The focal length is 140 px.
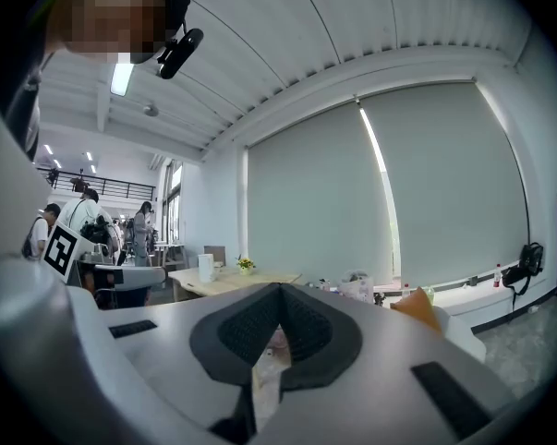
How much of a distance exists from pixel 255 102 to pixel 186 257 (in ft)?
9.378

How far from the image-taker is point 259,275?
1310mm

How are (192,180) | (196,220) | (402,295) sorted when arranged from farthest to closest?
(192,180) → (196,220) → (402,295)

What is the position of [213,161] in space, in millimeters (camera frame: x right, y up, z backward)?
(-1250, 1172, -2425)

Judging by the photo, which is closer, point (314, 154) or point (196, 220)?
point (314, 154)

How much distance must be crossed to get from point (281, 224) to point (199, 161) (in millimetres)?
2383

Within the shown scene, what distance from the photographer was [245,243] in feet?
6.372

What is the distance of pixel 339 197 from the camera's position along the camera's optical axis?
1346 mm

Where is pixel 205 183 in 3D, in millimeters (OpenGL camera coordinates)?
(-1452, 768, -2547)

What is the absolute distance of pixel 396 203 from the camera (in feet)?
3.341

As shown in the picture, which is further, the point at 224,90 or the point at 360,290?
the point at 224,90

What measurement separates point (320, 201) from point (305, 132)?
931mm

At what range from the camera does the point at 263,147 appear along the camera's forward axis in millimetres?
1948

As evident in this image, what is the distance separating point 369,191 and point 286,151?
44.09 inches

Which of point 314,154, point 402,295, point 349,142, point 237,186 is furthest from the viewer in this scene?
point 237,186

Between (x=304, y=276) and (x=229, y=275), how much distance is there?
2.648 ft

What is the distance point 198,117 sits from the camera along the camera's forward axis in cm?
173.2

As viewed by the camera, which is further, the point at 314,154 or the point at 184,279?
the point at 314,154

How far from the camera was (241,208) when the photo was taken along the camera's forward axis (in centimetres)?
197.5

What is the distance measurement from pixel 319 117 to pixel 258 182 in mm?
1196

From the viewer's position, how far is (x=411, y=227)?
942 mm

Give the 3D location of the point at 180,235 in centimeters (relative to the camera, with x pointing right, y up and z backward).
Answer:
(-257.3, -37.5, -327.6)

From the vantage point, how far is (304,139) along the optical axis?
156.9 cm
